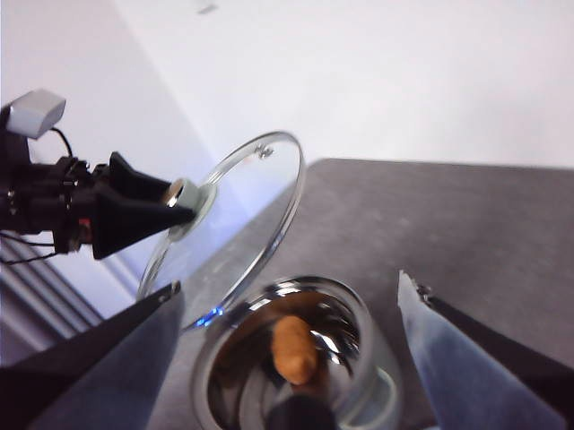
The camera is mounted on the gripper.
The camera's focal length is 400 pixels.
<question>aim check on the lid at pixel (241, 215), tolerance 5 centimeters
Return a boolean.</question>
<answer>false</answer>
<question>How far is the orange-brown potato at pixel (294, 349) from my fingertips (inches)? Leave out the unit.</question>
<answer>16.1</answer>
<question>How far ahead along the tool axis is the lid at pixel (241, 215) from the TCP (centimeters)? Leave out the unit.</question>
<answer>24.9</answer>
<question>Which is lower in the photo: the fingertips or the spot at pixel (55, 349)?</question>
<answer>the spot at pixel (55, 349)</answer>
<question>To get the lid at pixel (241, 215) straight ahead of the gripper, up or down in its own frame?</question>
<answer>down</answer>
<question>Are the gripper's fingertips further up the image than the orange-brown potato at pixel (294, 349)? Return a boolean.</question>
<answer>true</answer>
